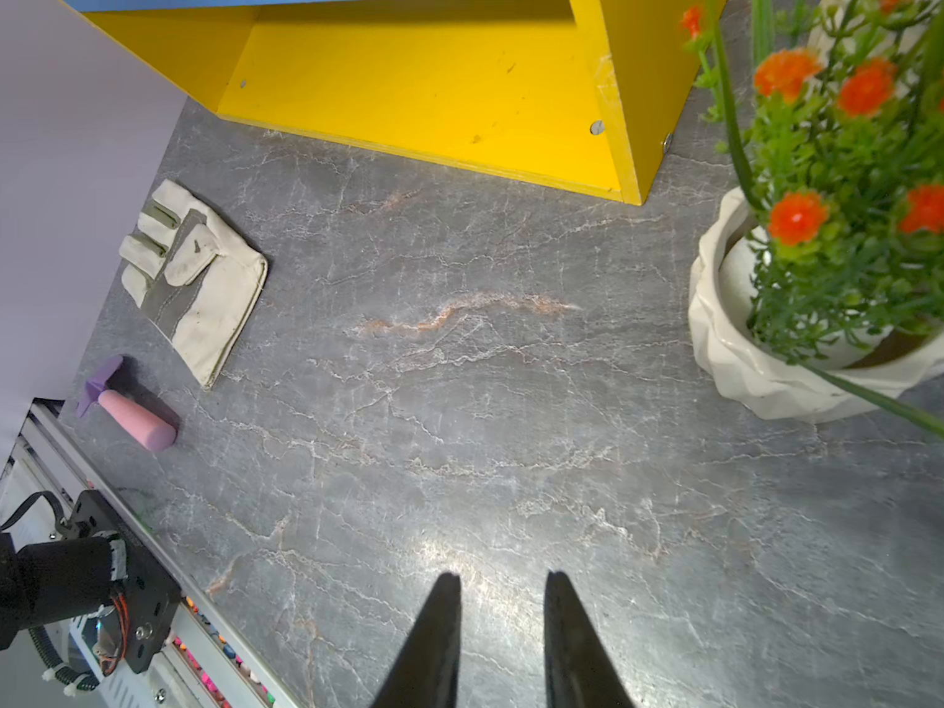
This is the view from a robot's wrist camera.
the rack located at (414,77) sideways correction (inches)	left by 2.8
